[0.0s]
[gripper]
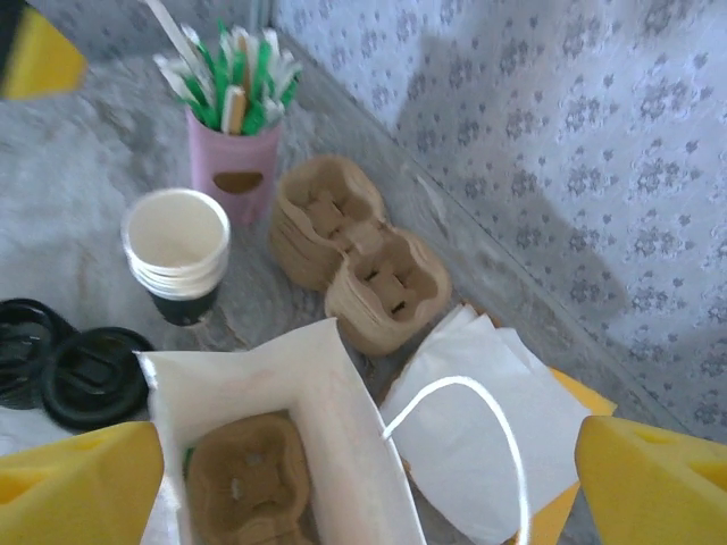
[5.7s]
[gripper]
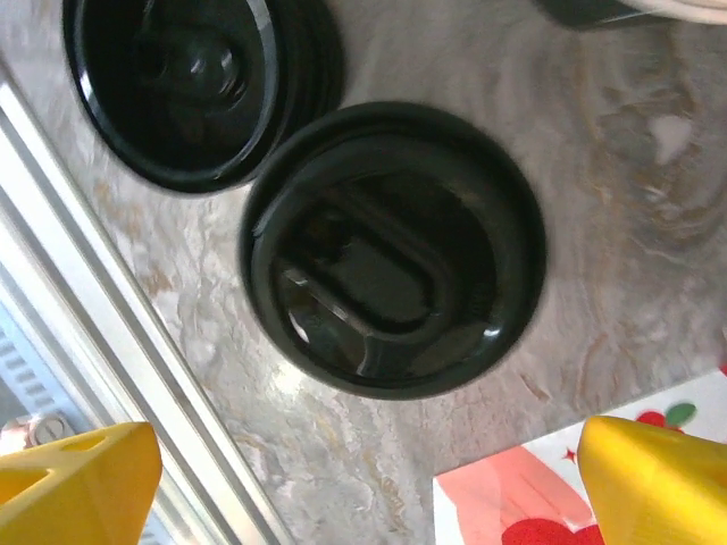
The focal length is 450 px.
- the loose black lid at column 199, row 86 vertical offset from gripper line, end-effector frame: up: 0.065m
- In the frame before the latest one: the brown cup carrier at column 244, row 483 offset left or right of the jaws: left: 0.116m
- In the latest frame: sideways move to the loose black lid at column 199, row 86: left: 0.062m
